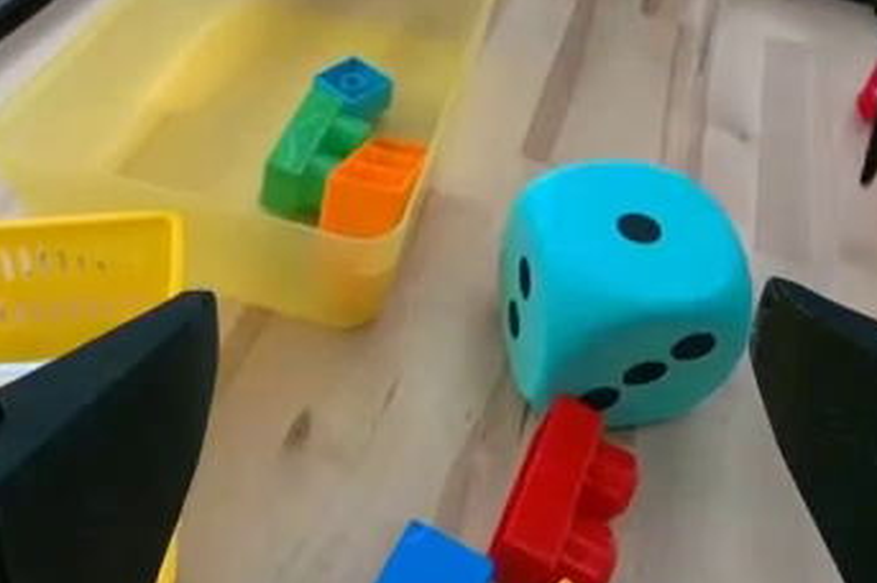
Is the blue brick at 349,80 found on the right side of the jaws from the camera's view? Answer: nope
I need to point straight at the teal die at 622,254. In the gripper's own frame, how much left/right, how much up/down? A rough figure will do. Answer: 7cm right, 7cm down
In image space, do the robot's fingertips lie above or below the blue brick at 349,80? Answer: below
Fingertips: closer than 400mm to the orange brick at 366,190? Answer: yep
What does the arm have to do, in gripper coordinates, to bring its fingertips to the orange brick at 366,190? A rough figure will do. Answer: 3cm left, 7cm down, 22cm forward
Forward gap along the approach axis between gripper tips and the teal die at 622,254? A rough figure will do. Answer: 18cm
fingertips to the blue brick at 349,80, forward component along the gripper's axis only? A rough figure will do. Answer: 34cm
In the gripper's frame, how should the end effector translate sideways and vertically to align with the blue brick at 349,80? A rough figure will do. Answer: 4cm left, 5cm down
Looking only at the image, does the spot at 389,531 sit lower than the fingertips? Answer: yep
